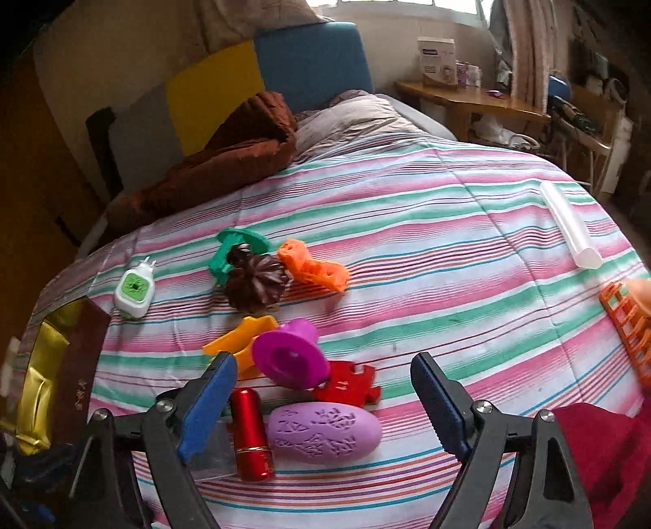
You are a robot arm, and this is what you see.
Is it the case that the spot at pixel (354, 478) lies farther from the camera than the spot at pixel (302, 299)? Reply YES or NO.
NO
Could you tell me how far apart the spot at pixel (354, 376) and the spot at pixel (347, 273) really are? Report lengths in centimeters. Digits only.
9.3
Determine whether the spot at pixel (284, 355) is positioned farther from the camera than the spot at pixel (347, 273). Reply YES or NO.
NO
Distance from camera: which is greater, the spot at pixel (277, 427) or the spot at pixel (308, 394)?
spot at pixel (308, 394)
Depth to the spot at pixel (354, 376), please. Report lengths in centimeters. Digits only.
16.4
